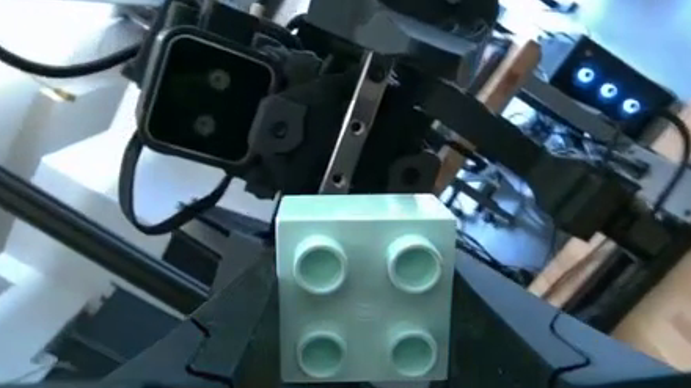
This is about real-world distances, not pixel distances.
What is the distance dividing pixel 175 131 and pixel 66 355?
350.2 cm

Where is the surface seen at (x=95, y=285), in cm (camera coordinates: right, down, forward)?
(-199.8, 72.6, 397.0)

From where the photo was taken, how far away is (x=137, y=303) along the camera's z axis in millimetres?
3568

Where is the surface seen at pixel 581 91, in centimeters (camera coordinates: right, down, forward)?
(99.1, -43.0, 219.0)

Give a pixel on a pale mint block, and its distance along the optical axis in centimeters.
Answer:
(366,310), 9.2 centimeters

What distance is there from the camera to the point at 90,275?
3.948 metres

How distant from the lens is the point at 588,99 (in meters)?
2.196

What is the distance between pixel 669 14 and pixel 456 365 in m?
3.246

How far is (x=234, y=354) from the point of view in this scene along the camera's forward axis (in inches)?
2.51

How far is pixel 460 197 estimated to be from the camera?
129.12 inches

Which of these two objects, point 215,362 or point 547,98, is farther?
point 547,98

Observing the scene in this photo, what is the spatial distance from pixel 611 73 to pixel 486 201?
3.605 ft

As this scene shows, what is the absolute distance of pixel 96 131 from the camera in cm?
429.8

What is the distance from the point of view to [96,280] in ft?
12.976

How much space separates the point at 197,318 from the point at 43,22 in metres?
3.666

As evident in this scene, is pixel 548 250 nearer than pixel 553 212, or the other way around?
pixel 553 212

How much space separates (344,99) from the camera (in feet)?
0.612

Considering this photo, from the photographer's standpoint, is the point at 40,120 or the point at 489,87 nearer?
the point at 489,87
